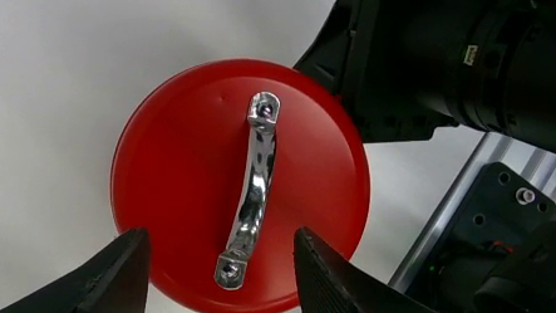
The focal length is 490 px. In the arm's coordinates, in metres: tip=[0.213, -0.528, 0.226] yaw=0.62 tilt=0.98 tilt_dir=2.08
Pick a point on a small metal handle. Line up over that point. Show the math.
Small metal handle: at (251, 187)
Spot straight below the gripper: (203, 237)
Gap right in the picture ≈ 0.016 m
Gap up in the picture ≈ 0.018 m
Picture right, in the arm's axes = (cos(yaw), sin(yaw)) = (cos(0.62), sin(0.62)) = (0.814, 0.581)
Picture up, in the arm's axes = (-sin(yaw), cos(yaw)) = (-0.581, 0.814)
Move = gap right × picture right + gap up × picture up = 0.016 × (0.814, 0.581) + 0.018 × (-0.581, 0.814) = (0.003, 0.024) m
New position = tip + move = (0.213, -0.528) + (0.003, 0.024) = (0.216, -0.504) m
Length of the move = √(0.003² + 0.024²) = 0.024 m
Lined up to begin with (within 0.02 m)? 0.024 ≥ 0.02, so no
